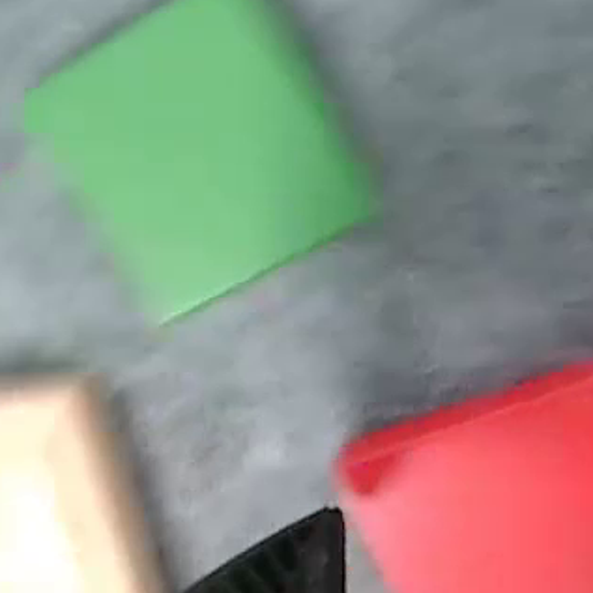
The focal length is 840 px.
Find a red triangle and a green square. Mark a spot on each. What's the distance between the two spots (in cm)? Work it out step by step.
Red triangle: pixel (506, 506), depth ≈ 13.3 cm
Green square: pixel (189, 130), depth ≈ 11.3 cm
Offset across the image ≈ 6.9 cm
Depth offset = 13.3 − 11.3 = 2.0 cm
Distance = √(offset across the image² + depth offset²) = √(6.9² + 2.0²) = 7.2 cm
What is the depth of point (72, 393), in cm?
12.8
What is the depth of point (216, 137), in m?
0.113
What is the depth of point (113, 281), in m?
0.131
